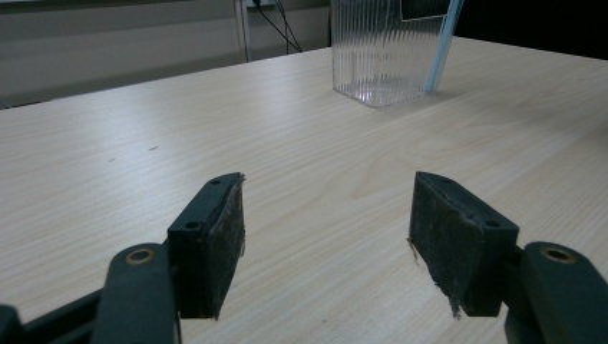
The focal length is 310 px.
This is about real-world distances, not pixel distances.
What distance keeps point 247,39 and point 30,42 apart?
2.748 ft

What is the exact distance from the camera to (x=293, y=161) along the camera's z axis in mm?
243

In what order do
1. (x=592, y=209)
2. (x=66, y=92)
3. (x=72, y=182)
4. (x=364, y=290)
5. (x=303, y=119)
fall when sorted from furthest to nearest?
(x=66, y=92) > (x=303, y=119) > (x=72, y=182) > (x=592, y=209) > (x=364, y=290)

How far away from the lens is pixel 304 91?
1.224ft

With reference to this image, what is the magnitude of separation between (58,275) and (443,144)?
27.5cm

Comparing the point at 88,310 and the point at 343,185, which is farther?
the point at 343,185

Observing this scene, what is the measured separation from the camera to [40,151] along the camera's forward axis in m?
0.261

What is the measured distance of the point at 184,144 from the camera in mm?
267

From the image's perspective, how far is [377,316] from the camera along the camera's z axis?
0.447 ft

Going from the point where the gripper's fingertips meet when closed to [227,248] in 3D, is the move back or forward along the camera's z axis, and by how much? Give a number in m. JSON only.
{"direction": "back", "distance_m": 0.030}

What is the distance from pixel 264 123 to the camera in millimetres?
299

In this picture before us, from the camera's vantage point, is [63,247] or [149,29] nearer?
[63,247]

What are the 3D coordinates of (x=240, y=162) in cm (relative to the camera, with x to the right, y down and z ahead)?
(-4.9, -0.7, 24.1)

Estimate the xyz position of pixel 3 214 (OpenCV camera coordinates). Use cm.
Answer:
(-18.9, 2.6, 19.5)

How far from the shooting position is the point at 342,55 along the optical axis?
0.337 meters

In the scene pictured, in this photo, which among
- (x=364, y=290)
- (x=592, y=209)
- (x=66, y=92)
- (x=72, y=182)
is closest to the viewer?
(x=364, y=290)

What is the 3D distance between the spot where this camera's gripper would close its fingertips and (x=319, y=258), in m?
0.062

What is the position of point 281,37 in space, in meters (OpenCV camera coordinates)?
(-0.118, -0.708, 1.636)

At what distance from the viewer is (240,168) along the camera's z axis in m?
0.235

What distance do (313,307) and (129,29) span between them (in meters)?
1.460

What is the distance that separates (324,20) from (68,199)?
1.775m

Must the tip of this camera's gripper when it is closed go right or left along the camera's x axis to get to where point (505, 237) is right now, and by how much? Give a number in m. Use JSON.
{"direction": "right", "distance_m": 0.033}

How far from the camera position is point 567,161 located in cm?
23.7

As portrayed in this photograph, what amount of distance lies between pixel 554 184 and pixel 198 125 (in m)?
0.293

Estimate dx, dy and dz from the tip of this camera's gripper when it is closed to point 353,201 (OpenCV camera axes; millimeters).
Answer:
(22, 11, 88)

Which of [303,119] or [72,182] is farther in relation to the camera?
[303,119]

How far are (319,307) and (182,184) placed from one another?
5.22 inches
